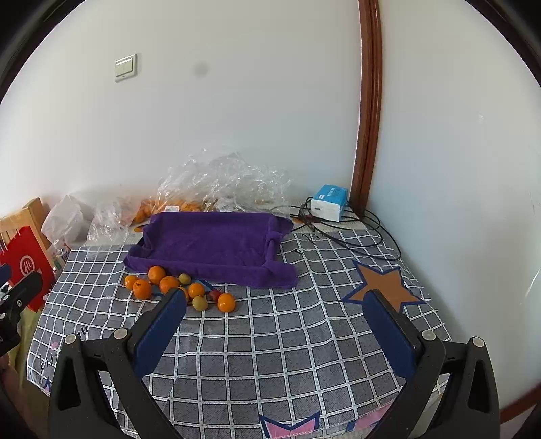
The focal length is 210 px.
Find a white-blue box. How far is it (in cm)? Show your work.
Pixel: (327, 203)
Edges: (313, 198), (344, 206)
Apparent span = sqrt((344 - 313)^2 + (206 - 198)^2) = 32 px
Real span: about 9.2 cm
Depth = focal length * real span / apparent span = 210 * 9.2 / 32 = 60.4 cm
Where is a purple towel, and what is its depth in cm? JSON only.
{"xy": [228, 247], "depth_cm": 47.5}
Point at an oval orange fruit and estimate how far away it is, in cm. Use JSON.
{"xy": [141, 290], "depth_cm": 32.6}
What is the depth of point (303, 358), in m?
0.27
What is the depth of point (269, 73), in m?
0.49
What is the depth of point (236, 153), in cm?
61.8
